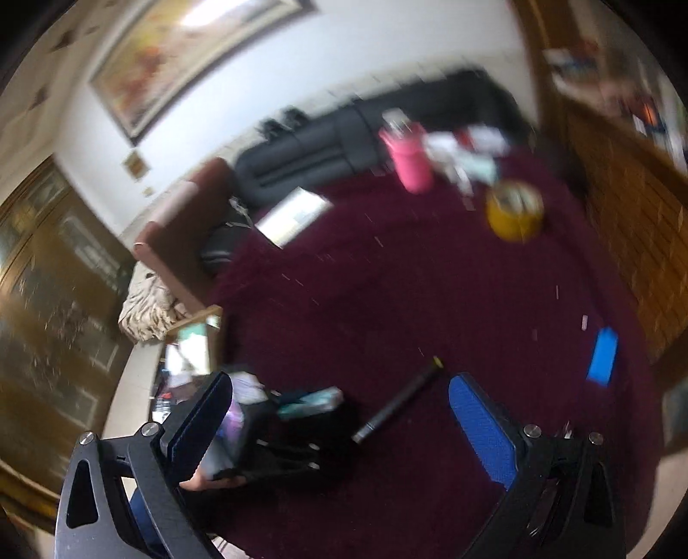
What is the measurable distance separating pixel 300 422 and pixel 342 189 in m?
0.631

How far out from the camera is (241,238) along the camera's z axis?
1496 millimetres

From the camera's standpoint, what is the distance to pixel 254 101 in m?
1.363

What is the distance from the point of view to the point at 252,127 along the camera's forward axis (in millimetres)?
1526

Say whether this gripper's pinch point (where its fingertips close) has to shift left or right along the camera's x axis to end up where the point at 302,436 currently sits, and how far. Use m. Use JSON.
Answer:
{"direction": "left", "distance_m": 0.051}

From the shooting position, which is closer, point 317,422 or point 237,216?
point 317,422

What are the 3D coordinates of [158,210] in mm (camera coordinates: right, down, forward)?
(-1092, -520, 1262)

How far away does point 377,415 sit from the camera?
30.6cm

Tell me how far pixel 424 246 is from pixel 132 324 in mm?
2595

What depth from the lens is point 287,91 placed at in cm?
131.0

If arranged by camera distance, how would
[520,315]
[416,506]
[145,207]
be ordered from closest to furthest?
[416,506]
[520,315]
[145,207]

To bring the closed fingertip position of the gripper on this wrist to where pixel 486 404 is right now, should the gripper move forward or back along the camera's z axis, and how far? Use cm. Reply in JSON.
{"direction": "back", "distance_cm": 4.4}

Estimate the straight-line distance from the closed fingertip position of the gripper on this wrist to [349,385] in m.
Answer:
0.247

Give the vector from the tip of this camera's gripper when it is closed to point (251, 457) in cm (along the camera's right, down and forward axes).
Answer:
(-8.9, 12.4, 8.9)

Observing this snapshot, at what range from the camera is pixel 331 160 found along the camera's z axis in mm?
1408

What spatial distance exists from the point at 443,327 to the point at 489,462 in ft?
0.969

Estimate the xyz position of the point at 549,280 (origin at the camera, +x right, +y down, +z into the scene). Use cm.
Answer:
(32.1, -2.4, 30.9)

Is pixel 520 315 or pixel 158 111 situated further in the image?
pixel 158 111

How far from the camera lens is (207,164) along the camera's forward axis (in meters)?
1.615

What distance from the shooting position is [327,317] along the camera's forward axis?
0.456m

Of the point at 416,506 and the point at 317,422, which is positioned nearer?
the point at 416,506

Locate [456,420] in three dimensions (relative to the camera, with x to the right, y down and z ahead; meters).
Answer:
(0.139, 0.148, 0.268)

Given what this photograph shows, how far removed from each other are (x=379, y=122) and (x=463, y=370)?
140.7 centimetres

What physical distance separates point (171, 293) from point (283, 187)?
39.72 inches

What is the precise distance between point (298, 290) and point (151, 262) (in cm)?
124.9

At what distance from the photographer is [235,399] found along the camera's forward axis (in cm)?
22.5

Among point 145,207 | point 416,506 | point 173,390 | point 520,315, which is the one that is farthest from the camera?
point 145,207
